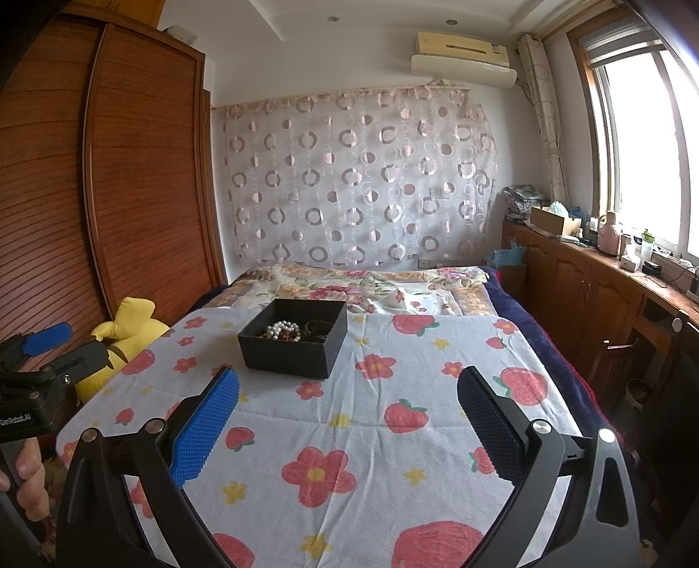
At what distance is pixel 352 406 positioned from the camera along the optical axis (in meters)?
0.293

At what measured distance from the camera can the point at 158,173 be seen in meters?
0.848

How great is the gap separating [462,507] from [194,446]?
0.220 m

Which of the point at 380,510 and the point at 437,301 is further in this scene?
the point at 437,301

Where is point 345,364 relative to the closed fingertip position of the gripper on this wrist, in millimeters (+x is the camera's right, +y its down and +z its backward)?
(-5, 60, -239)

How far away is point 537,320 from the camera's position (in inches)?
58.30

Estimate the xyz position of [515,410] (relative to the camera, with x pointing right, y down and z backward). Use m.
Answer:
(0.054, 0.037, -0.069)

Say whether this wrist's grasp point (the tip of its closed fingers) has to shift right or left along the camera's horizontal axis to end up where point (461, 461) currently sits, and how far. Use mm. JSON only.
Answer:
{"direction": "right", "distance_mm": 109}

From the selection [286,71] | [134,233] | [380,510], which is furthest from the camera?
[286,71]

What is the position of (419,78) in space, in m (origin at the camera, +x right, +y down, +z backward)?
(0.563, -1.715, -1.570)

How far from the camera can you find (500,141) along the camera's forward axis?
1684 millimetres

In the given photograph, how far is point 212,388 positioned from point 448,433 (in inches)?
9.67

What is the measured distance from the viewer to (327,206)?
206.2 cm

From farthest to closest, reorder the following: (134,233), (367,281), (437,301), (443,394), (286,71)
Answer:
(286,71)
(367,281)
(437,301)
(134,233)
(443,394)

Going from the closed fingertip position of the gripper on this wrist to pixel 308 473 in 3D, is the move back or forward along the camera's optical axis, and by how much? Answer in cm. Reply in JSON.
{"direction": "forward", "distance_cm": 8.1}

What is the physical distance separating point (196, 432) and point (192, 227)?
135.6 centimetres

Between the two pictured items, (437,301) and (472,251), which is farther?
(472,251)

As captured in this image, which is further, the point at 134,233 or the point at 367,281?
the point at 367,281

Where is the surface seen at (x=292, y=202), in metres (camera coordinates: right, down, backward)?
(-0.457, -0.754, -2.066)

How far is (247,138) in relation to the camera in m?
1.863

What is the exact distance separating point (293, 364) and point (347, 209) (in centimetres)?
188.3

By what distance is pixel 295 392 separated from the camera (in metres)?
0.318

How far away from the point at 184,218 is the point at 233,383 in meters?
1.280

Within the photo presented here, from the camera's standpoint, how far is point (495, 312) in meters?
1.007

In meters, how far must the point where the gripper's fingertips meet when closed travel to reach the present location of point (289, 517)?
0.164

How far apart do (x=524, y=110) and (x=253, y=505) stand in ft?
8.982

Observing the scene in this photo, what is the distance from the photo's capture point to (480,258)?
208.1 centimetres
